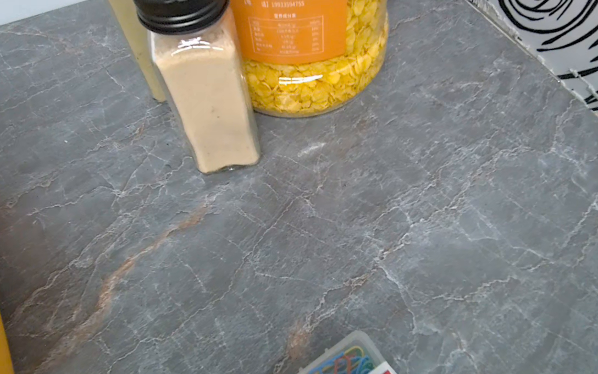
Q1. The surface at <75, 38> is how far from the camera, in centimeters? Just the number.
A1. 35.2

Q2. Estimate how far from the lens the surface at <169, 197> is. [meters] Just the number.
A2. 0.246

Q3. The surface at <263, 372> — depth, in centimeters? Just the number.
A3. 17.9

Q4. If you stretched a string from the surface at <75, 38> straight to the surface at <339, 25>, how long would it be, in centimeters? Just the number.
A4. 25.3

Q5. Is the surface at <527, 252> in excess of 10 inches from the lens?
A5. No

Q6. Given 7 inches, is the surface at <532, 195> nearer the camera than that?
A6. No

